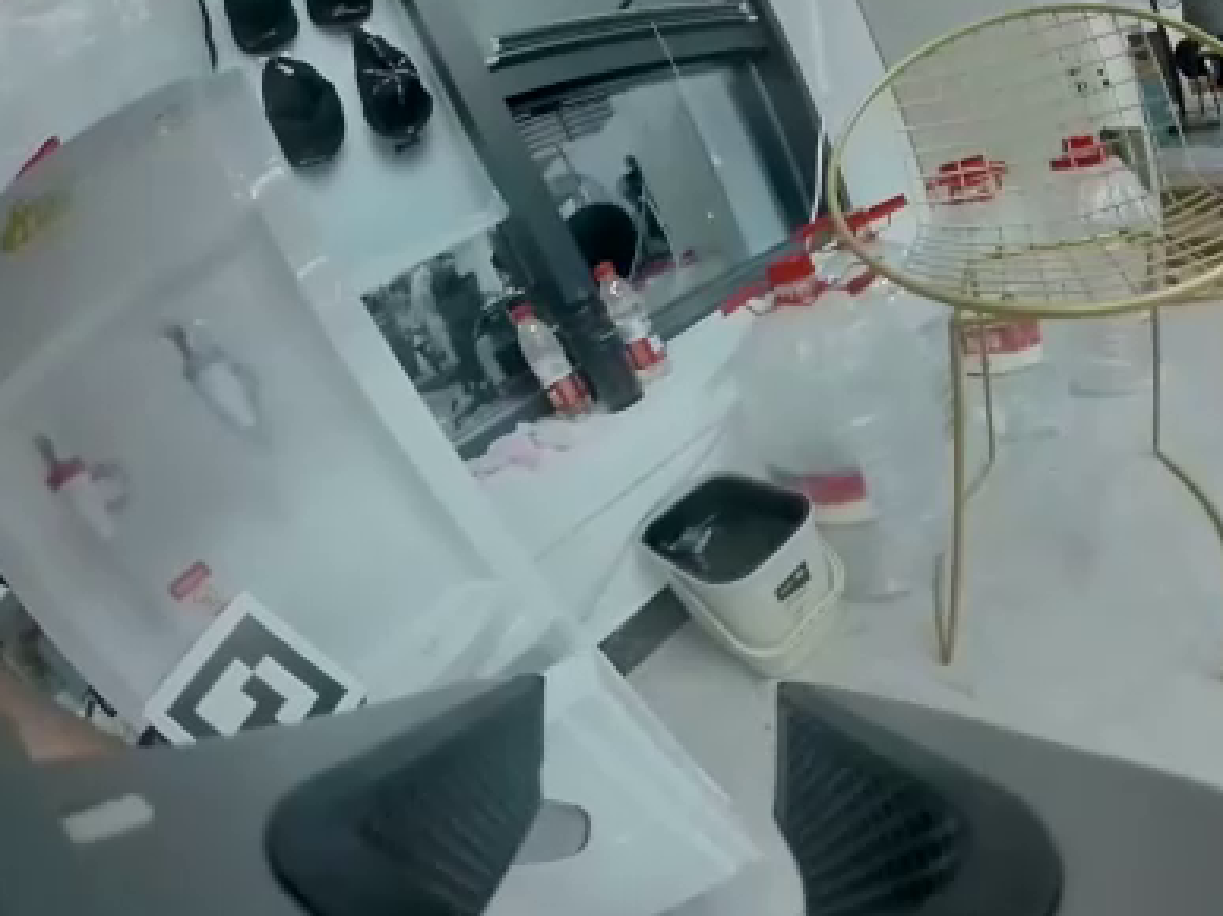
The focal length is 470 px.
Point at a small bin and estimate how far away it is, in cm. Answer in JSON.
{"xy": [737, 522], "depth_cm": 76.4}
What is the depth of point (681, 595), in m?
0.720
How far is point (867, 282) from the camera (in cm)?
53.4
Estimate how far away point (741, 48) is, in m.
1.087
